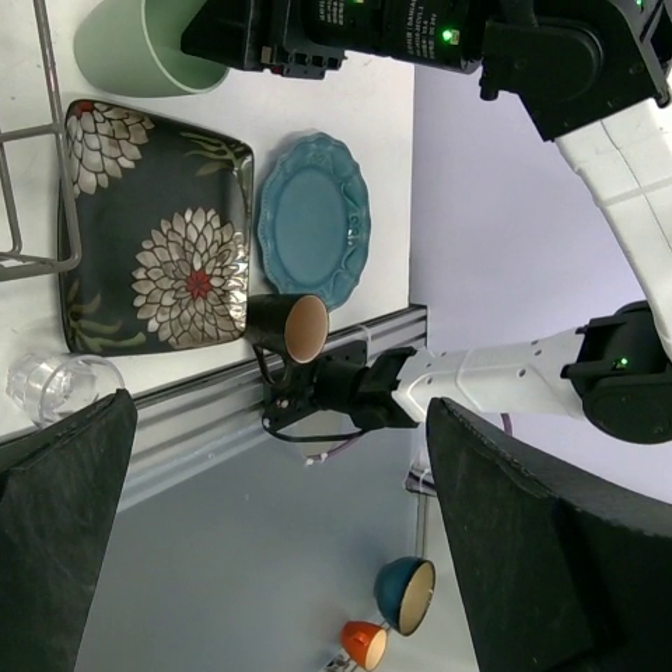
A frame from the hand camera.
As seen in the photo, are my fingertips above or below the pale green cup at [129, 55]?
Below.
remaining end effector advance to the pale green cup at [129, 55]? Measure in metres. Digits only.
0.287
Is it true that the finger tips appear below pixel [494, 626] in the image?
No.
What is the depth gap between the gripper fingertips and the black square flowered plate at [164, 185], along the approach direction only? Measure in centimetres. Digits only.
32.1
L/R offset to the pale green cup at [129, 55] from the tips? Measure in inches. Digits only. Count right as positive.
-4.3
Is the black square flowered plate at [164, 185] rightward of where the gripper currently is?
No.
